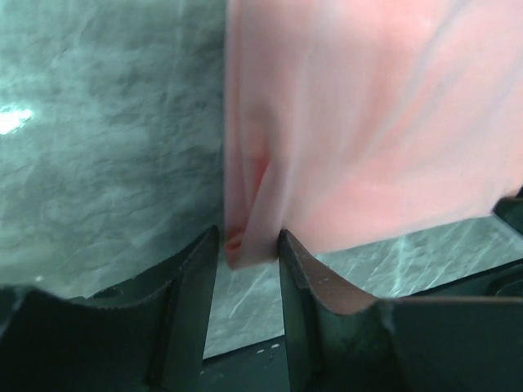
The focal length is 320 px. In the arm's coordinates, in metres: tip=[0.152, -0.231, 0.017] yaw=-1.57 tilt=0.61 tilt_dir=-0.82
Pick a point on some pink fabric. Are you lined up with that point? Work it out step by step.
Pink fabric: pixel (374, 116)
Going straight down, the gripper lands at: (245, 233)
Offset right in the picture ≈ 0.064 m
Offset up in the picture ≈ 0.050 m
Picture right, in the arm's axes = (cos(yaw), sin(yaw)) = (cos(-1.57), sin(-1.57)) = (0.001, -1.000)
Picture up, in the arm's axes = (-sin(yaw), cos(yaw)) = (1.000, 0.001)
Move = offset right × picture right + offset up × picture up = 0.064 × (0.001, -1.000) + 0.050 × (1.000, 0.001) = (0.050, -0.064) m
Target = tip + move = (0.152, -0.231) + (0.050, -0.064) = (0.202, -0.295) m
Distance to move = √(0.050² + (-0.064)²) = 0.081 m
Lined up (within 0.02 m)? 0.081 ≥ 0.02, so no
